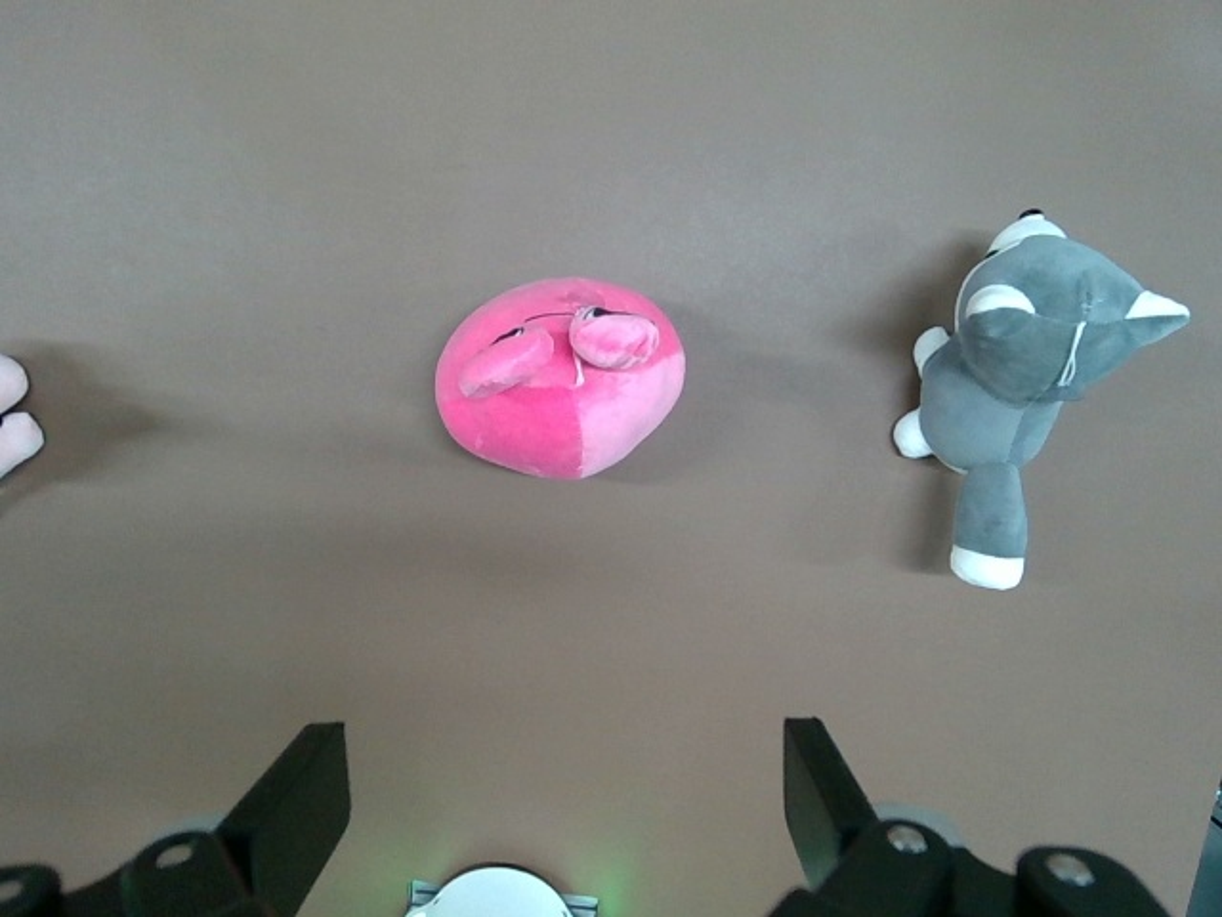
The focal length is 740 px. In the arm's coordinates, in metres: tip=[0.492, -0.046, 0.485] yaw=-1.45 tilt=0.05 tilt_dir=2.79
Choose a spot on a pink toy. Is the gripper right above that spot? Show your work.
Pink toy: at (562, 371)
Going straight down, the gripper lands at: (607, 459)
Offset right in the image ≈ -0.027 m
Offset up in the image ≈ 0.067 m
Image right, in the arm's axes = (cos(yaw), sin(yaw)) = (cos(-1.45), sin(-1.45)) = (0.121, -0.993)
Image up, in the arm's axes = (-sin(yaw), cos(yaw)) = (0.993, 0.121)
Move = offset right * image right + offset up * image up = -0.027 * (0.121, -0.993) + 0.067 * (0.993, 0.121) = (0.063, 0.035) m
New position = tip + move = (0.492, -0.046) + (0.063, 0.035) = (0.555, -0.011) m
Length of the move = sqrt(0.063^2 + 0.035^2) = 0.072 m
Lined up (within 0.02 m)? 0.072 >= 0.02, so no
